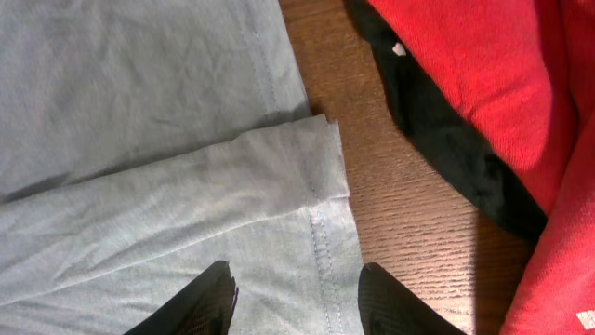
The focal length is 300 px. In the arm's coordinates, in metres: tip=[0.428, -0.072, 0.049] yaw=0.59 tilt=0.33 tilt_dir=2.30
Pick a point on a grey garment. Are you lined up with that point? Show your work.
Grey garment: at (110, 238)
Going straight down, the gripper lands at: (300, 224)
Gap right in the image: about -0.101 m
Gap up in the image: about -0.011 m
Image right, in the arm's axes = (cos(yaw), sin(yaw)) = (cos(0.59), sin(0.59)) = (0.831, 0.556)
Image up, in the arm's axes = (-sin(yaw), cos(yaw)) = (-0.556, 0.831)
Move = gap right * image right + gap up * image up = -0.101 * (0.831, 0.556) + (-0.011) * (-0.556, 0.831) = (-0.078, -0.065) m
New position = tip + move = (0.428, -0.072) + (-0.078, -0.065) = (0.350, -0.137) m
Distance to move = sqrt((-0.078)^2 + (-0.065)^2) = 0.102 m
Lined up (within 0.02 m)? 0.102 >= 0.02, so no
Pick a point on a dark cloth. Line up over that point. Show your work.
Dark cloth: at (453, 147)
Going straight down, the gripper lands at: (300, 224)
Gap right in the image: about 0.066 m
Gap up in the image: about 0.040 m
Image right, in the arm's axes = (cos(yaw), sin(yaw)) = (cos(0.59), sin(0.59)) = (0.831, 0.556)
Image up, in the arm's axes = (-sin(yaw), cos(yaw)) = (-0.556, 0.831)
Move = gap right * image right + gap up * image up = 0.066 * (0.831, 0.556) + 0.040 * (-0.556, 0.831) = (0.033, 0.070) m
New position = tip + move = (0.428, -0.072) + (0.033, 0.070) = (0.461, -0.002) m
Distance to move = sqrt(0.033^2 + 0.070^2) = 0.077 m
Already lined up (within 0.02 m)? 0.077 >= 0.02, so no
